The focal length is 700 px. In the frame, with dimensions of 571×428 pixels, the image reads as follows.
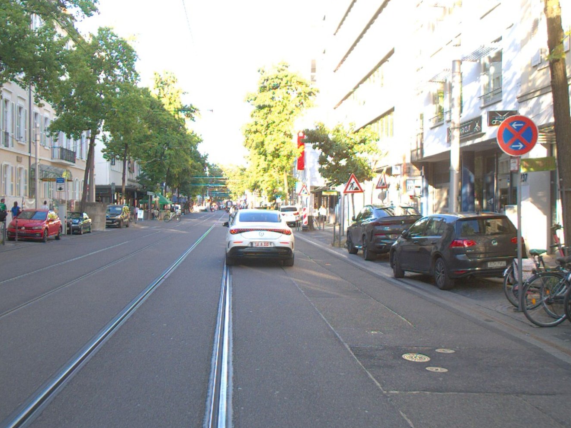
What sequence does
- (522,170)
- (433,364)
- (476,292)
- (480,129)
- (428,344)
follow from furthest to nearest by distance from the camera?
1. (480,129)
2. (522,170)
3. (476,292)
4. (428,344)
5. (433,364)

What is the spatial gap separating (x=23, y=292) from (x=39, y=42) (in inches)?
677

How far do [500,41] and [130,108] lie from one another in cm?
2645

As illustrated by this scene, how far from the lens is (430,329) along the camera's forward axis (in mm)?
8992

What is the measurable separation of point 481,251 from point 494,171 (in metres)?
15.1

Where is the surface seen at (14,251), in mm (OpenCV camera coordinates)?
(-9527, 1261, 24103)

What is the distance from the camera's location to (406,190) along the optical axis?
120 ft

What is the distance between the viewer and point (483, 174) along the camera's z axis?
28932 millimetres

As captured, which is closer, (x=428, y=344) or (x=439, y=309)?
(x=428, y=344)

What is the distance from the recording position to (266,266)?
17884 millimetres

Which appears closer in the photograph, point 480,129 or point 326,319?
point 326,319

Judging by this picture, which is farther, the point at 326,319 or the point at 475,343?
the point at 326,319

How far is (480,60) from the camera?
2530 cm

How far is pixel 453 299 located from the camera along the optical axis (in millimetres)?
12094

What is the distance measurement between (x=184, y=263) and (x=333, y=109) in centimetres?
4412

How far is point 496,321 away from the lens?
9.87 meters

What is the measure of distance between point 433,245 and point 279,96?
5069 cm

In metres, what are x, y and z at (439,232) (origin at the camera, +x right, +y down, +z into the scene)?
(3.13, 0.36, 14.38)

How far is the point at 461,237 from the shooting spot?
1384 cm

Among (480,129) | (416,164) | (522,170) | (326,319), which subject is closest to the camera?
(326,319)

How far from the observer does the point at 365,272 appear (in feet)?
56.4

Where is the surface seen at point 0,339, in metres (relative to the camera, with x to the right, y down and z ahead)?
(-3.19, 1.34, 7.67)

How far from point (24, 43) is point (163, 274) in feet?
49.0
